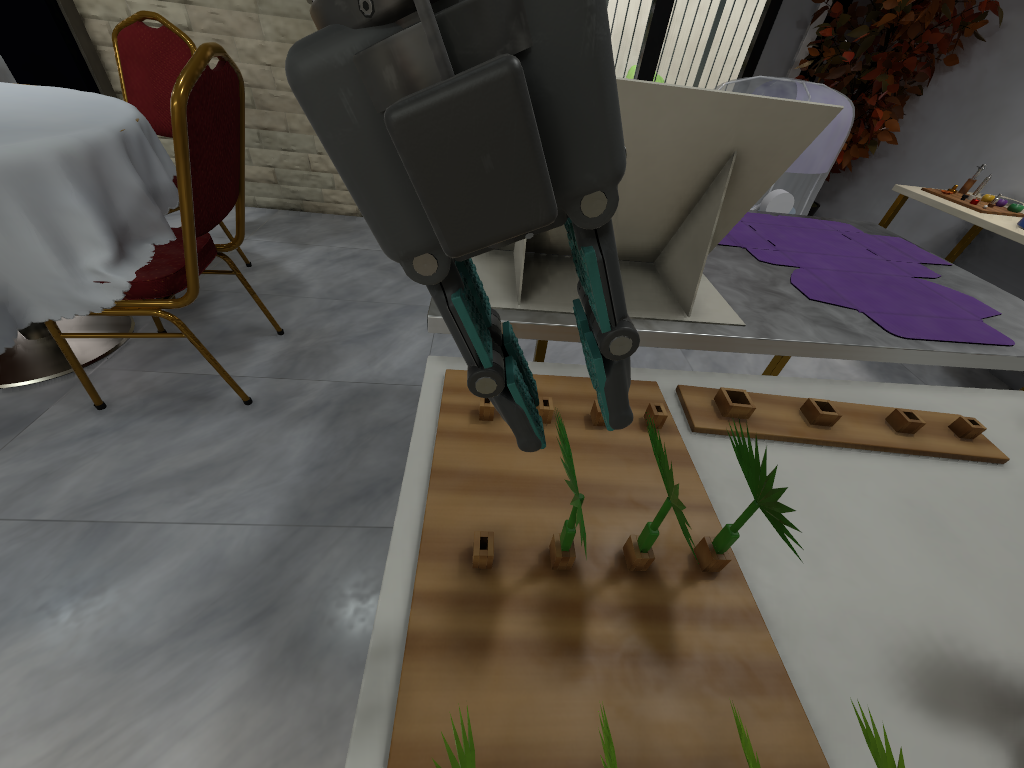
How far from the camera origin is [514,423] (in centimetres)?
18.3

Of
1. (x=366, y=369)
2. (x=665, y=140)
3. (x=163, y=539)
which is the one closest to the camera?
(x=665, y=140)

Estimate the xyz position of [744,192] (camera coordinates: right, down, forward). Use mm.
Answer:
(327, -269, 561)

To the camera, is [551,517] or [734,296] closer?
[551,517]

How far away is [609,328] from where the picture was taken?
0.499 ft

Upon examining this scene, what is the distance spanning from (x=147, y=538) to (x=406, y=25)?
4.672 feet

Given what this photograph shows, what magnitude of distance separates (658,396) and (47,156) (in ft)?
5.055

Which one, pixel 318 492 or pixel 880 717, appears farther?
pixel 318 492

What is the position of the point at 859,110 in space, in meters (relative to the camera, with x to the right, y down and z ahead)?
(2.248, -1.770, 2.580)

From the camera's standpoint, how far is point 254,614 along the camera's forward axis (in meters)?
0.945

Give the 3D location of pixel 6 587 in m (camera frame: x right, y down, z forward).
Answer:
(-1.185, 0.477, 0.935)

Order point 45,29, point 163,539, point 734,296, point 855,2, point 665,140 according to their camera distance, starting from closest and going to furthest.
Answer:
point 665,140 < point 734,296 < point 163,539 < point 45,29 < point 855,2

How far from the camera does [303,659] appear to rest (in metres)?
0.890

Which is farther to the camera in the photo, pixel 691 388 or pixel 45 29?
pixel 45 29

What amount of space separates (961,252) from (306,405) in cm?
343.3

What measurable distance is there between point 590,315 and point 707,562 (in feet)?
0.954

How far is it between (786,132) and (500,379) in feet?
1.775

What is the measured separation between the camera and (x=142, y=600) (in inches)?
37.13

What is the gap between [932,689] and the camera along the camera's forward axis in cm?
31.4

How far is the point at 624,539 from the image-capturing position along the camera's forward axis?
1.218 ft

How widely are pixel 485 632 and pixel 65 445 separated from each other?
64.57 inches

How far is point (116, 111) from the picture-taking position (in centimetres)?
132.2

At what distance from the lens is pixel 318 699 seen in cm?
84.2
